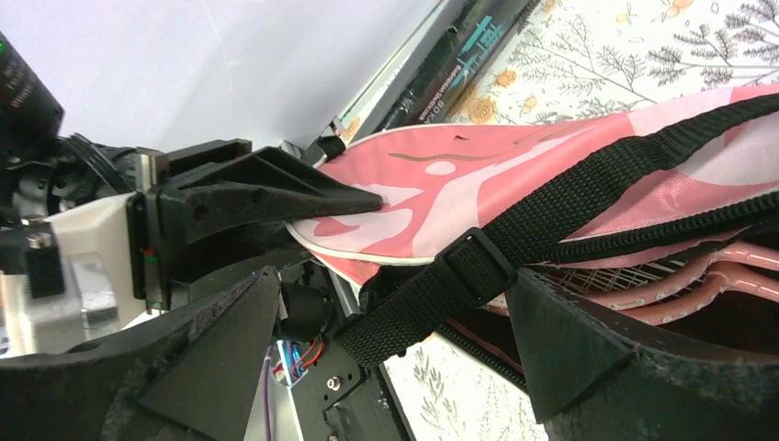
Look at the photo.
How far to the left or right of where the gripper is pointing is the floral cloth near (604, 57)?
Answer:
18.1 cm right
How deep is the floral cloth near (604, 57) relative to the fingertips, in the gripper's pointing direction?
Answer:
24.4 cm
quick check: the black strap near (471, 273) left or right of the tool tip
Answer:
right
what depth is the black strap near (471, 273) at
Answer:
14.1 cm
